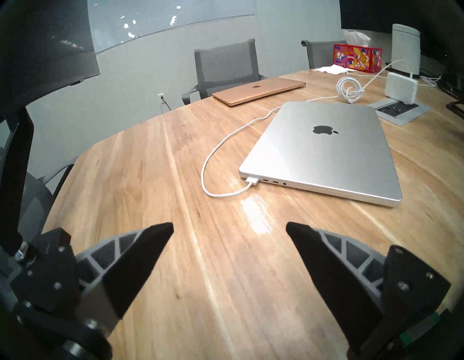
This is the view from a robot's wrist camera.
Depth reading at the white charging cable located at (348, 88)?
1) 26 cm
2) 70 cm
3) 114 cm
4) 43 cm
4
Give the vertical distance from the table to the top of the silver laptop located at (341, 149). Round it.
2 cm
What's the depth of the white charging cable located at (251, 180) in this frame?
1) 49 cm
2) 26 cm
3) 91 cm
2
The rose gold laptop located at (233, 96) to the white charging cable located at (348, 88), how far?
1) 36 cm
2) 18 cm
1
